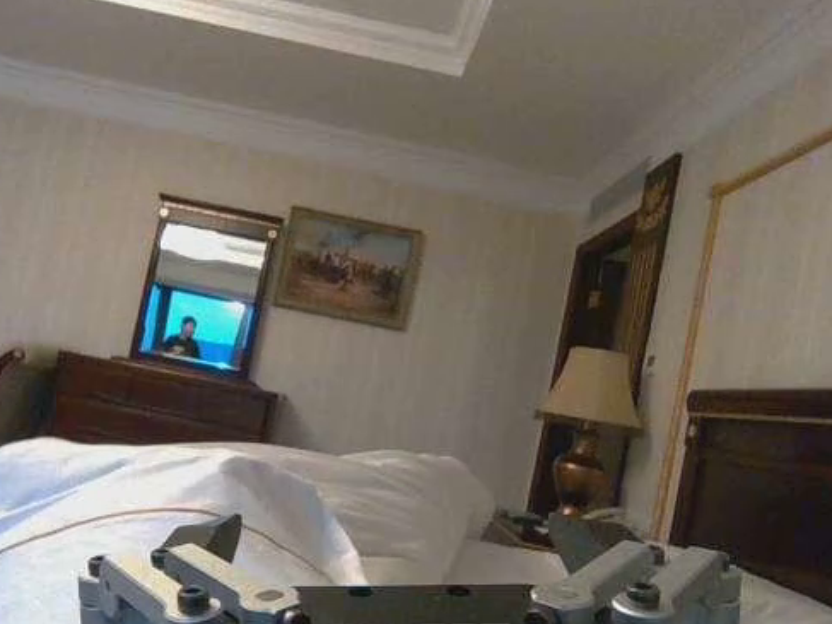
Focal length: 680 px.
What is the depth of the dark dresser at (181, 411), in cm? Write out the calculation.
True size ≈ 109.4 cm
Edge pixels: (55, 394), (268, 423)
Size in the image = √((268 − 55)² + (423 − 394)²) = 215 px
Depth = focal length × true size ÷ size in the image = 680 × 109.4 ÷ 215 = 346.0 cm
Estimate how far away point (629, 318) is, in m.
3.001
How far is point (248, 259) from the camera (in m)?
3.914
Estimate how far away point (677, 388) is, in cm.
250.7
